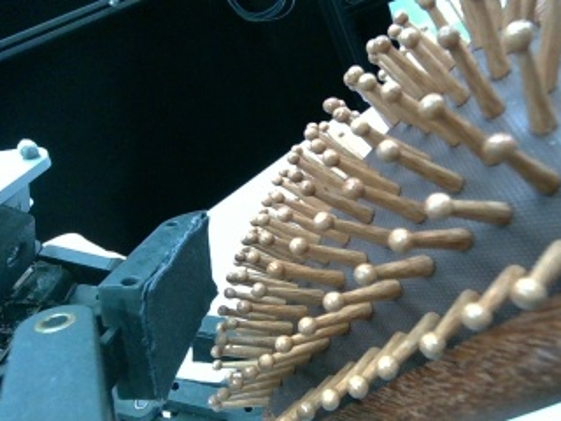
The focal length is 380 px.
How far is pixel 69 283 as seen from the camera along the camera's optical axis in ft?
0.543

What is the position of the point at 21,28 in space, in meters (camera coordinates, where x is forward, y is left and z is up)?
(1.025, 0.662, 0.468)

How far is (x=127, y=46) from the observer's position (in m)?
1.172

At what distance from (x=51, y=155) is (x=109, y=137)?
0.531 feet

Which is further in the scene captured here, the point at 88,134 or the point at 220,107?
the point at 220,107

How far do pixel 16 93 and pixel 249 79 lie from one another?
0.708m

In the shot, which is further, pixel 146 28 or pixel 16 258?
pixel 146 28

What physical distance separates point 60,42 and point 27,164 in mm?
1156

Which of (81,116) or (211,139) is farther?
(211,139)

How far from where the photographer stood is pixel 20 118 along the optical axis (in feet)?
3.518

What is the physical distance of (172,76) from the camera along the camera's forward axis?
1270 mm

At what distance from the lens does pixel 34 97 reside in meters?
1.075

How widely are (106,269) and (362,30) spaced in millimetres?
1468

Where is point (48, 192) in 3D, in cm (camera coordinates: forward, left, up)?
(115.7, 67.4, 5.4)

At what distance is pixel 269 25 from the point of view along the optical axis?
1.401 m

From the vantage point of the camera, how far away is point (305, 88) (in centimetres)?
150.8

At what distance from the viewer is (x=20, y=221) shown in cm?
14.0

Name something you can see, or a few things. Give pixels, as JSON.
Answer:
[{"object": "hairbrush", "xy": [463, 218]}]
